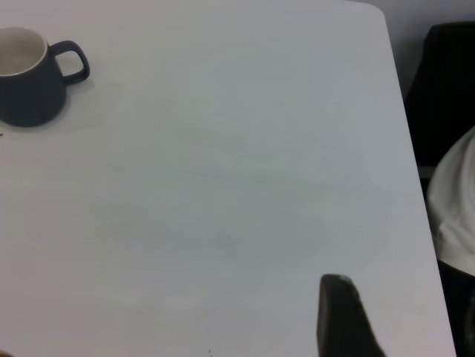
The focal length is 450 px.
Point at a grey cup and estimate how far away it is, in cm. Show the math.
Pixel: (25, 82)
Opposite edges: (44, 39), (44, 123)
Size in pixels = 123 − 39 = 84 px
True size ≈ 10.0 cm
Depth = focal length × true size / size in pixels = 450 × 10.0 / 84 = 53.6 cm
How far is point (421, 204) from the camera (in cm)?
54.7
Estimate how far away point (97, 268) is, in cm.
47.2
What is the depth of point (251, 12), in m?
0.700
